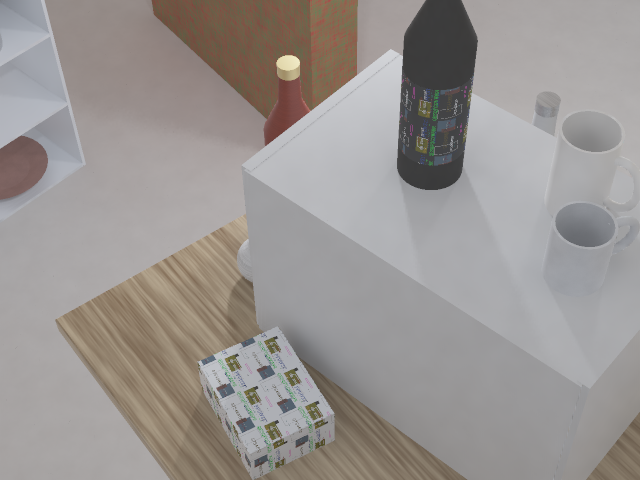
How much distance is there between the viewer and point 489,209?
1.206 meters

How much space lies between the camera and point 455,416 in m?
1.257

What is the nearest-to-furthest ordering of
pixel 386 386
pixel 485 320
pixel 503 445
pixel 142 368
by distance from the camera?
1. pixel 485 320
2. pixel 503 445
3. pixel 386 386
4. pixel 142 368

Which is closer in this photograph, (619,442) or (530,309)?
(530,309)

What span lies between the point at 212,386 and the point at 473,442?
1.082 feet

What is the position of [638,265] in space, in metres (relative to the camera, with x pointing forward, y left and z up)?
(1.150, -0.340, -0.027)

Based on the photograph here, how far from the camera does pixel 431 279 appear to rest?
3.746ft

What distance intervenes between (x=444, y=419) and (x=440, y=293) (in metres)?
0.218

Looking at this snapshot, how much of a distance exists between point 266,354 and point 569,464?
40.7 centimetres

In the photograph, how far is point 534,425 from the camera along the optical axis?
115.1 centimetres

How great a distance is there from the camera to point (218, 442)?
1.370 m

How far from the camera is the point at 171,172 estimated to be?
2.996 meters

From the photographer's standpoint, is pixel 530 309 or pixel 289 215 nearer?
pixel 530 309

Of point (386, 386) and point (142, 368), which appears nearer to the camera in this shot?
point (386, 386)

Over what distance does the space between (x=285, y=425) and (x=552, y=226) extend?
0.427 metres

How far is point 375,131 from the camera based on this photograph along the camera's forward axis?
129.2cm

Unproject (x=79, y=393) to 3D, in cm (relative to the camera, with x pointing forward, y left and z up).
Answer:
(252.5, 56.3, -36.0)

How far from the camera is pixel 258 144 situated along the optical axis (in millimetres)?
3063

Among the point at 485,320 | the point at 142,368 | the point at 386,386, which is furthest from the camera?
the point at 142,368

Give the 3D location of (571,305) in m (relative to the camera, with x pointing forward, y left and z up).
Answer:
(1.116, -0.261, -0.068)

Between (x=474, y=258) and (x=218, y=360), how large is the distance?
388 mm

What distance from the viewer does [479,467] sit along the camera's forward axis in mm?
1291

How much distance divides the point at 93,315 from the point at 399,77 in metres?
0.540
